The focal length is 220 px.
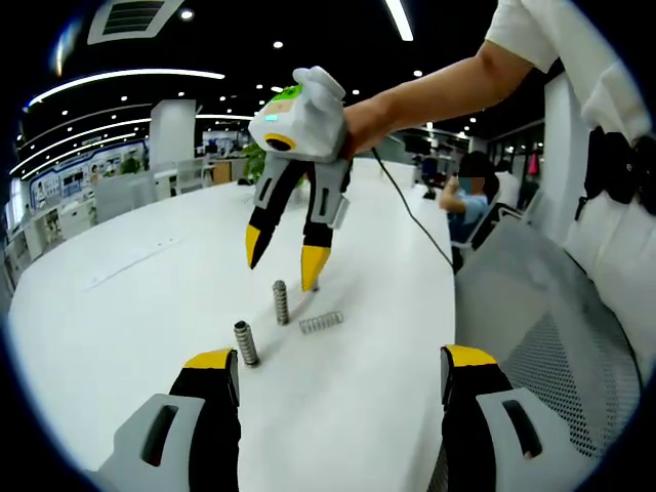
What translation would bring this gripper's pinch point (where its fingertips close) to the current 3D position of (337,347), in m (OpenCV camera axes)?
(-0.003, 0.053, 0.113)

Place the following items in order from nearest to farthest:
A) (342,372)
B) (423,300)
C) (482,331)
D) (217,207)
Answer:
(342,372), (482,331), (423,300), (217,207)

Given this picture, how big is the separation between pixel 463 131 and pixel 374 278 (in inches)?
254.03

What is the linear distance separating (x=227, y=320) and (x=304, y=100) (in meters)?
0.26

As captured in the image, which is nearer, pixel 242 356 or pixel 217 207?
pixel 242 356

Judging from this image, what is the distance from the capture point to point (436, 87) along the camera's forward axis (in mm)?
184

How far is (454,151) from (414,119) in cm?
611.7

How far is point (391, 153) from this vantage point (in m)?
5.11

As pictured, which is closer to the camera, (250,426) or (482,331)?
(250,426)

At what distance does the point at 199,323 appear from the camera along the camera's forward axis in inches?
9.03

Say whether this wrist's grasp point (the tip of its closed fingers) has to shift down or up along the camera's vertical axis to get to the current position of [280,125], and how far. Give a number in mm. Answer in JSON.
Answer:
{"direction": "up", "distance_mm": 154}

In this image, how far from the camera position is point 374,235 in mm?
543

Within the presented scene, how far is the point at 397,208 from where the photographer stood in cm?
82.6

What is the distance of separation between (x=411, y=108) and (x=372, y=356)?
0.29 meters

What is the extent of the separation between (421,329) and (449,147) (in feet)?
20.26

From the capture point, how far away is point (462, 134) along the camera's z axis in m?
4.71

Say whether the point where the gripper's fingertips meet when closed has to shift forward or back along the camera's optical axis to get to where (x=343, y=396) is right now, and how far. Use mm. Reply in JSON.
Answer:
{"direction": "forward", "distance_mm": 57}

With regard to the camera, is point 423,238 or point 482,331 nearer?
point 482,331

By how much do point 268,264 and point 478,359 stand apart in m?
0.36

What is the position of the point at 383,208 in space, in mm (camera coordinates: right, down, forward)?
(177, -156, 798)

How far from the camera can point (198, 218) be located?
1.889ft

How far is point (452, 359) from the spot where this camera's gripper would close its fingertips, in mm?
61

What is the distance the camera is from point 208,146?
482.2cm

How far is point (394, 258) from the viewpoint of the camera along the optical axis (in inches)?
17.24

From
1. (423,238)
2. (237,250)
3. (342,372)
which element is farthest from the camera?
(423,238)

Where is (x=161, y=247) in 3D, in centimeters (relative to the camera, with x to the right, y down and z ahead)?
(-41.7, -0.6, 39.3)

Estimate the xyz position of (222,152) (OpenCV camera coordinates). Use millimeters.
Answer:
(-3273, -2807, 5183)
